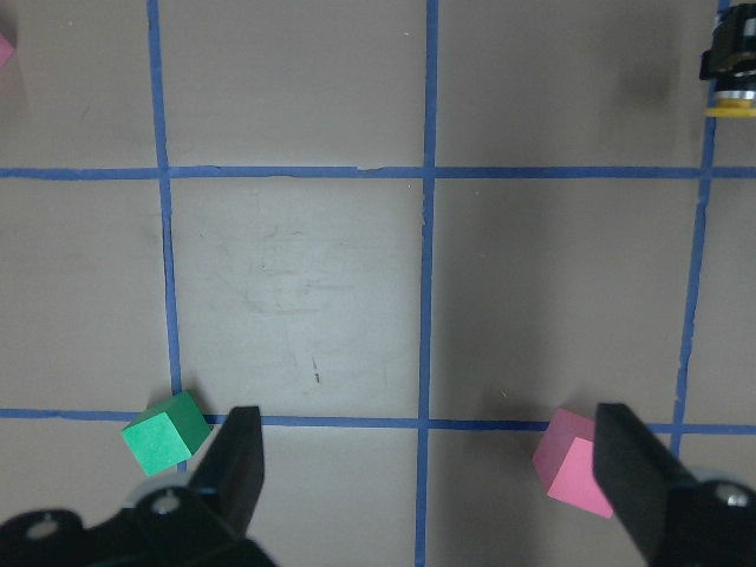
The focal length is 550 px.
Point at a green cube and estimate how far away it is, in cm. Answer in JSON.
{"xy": [169, 431], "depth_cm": 49.4}
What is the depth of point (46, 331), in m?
0.532
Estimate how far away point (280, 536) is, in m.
0.562
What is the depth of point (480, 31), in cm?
46.7
